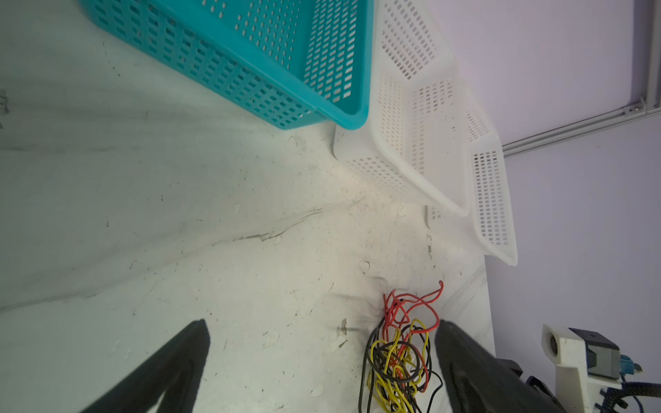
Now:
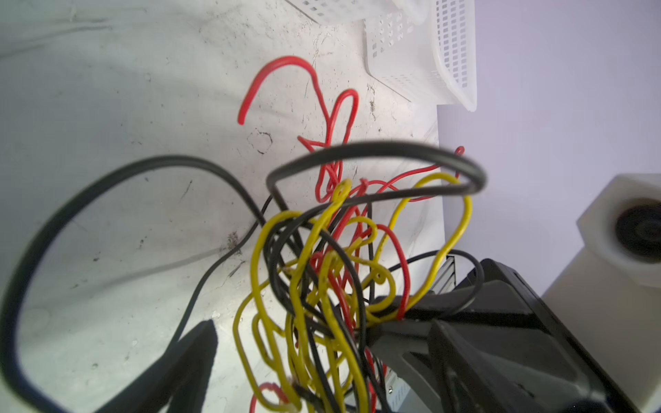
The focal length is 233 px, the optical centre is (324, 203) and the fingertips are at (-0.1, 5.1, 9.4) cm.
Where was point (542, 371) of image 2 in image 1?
out of view
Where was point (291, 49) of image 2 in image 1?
[384, 215]
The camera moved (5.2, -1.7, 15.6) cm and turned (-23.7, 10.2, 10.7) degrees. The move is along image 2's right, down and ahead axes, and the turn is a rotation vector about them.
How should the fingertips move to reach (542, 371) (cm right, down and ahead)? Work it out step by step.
Match in image 1: out of view, so can't triangulate
Estimated depth ≈ 9.2 cm
Right of the camera ≈ 8.6 cm
Down from the camera ≈ 6.2 cm
From the fingertips = (right, down, depth) - fingertips = (8.6, 6.2, 9.2) - (-0.1, 5.1, 9.4) = (8.7, 1.1, -0.2) cm
Is that point where the fingertips would close? no
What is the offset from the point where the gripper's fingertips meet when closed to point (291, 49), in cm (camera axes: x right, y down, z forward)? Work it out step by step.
Match in image 1: (384, 215)
Lens distortion: small, but non-square pixels can throw off triangulation
Estimated depth ≈ 23.2 cm
Right of the camera ≈ -3.3 cm
Down from the camera ≈ -14.3 cm
From the fingertips = (right, down, depth) - fingertips = (-3.3, -14.3, 23.2) - (-0.1, 5.1, 9.4) = (-3.2, -19.4, 13.8) cm
Is that point where the fingertips would close? no
